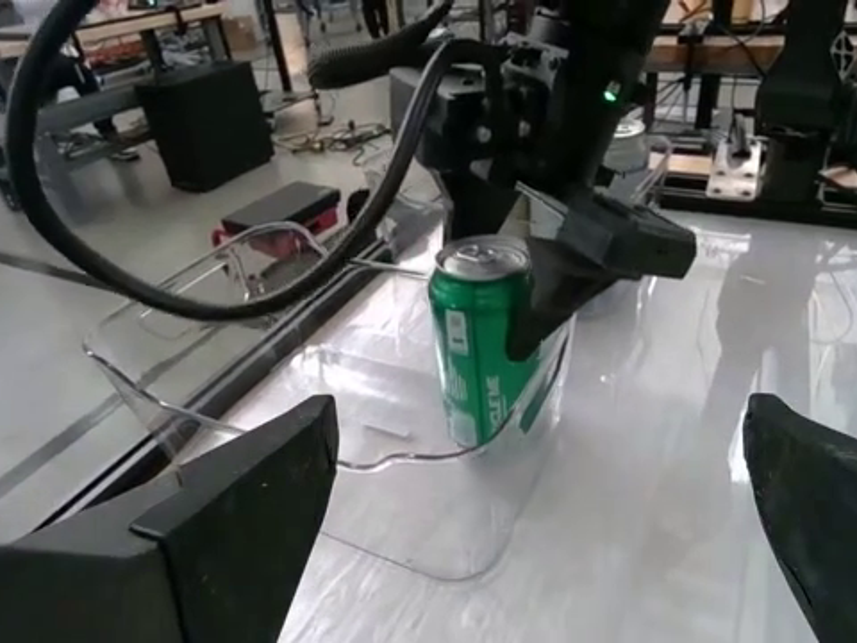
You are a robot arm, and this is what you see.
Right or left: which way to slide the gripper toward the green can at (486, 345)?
left

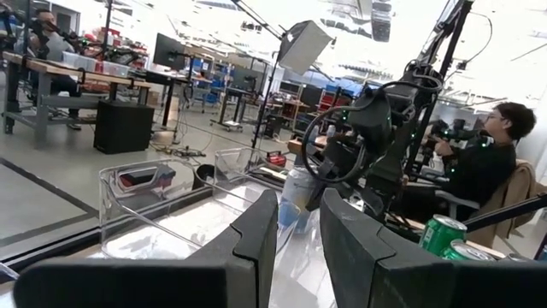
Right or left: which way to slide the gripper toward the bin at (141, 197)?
left

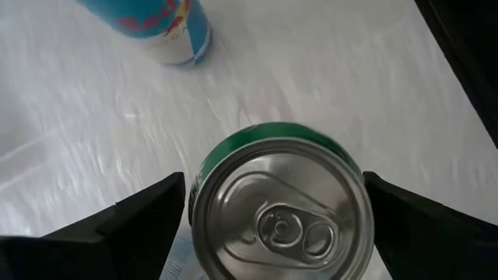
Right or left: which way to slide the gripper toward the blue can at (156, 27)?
left

